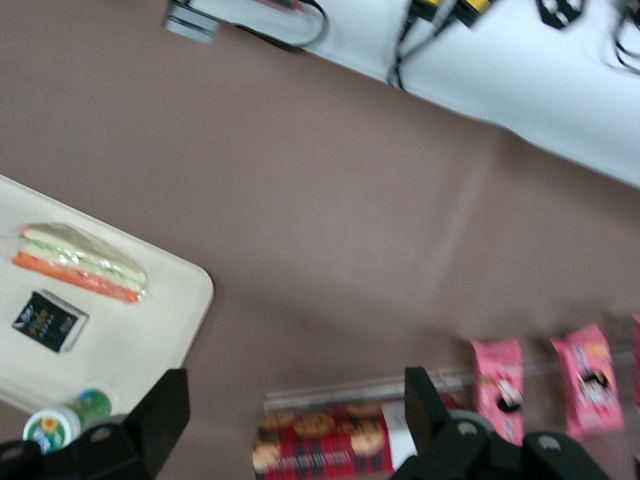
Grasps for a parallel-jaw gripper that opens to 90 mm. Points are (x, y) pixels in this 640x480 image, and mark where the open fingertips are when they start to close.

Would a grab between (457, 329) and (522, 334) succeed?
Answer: No

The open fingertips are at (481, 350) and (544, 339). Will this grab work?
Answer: No

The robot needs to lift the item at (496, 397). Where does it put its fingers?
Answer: [[453, 382], [524, 382]]

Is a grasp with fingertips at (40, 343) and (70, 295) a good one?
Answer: Yes

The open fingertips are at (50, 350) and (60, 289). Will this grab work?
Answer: Yes

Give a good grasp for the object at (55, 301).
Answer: [[31, 341], [69, 291]]

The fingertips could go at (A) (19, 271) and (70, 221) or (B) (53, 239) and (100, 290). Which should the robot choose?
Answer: A

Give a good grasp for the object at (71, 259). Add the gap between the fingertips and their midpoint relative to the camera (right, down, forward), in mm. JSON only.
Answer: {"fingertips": [[56, 294], [93, 233]], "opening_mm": 87, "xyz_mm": [-311, 29, 476]}

